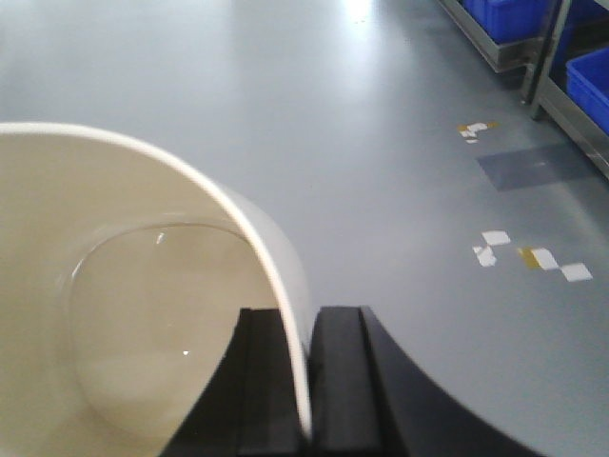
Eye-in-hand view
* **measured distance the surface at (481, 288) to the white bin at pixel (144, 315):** 1.17 m.
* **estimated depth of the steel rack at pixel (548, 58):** 1.54 m.
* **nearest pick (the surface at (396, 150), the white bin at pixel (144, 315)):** The white bin at pixel (144, 315).
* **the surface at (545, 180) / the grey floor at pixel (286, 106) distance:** 0.97 m.
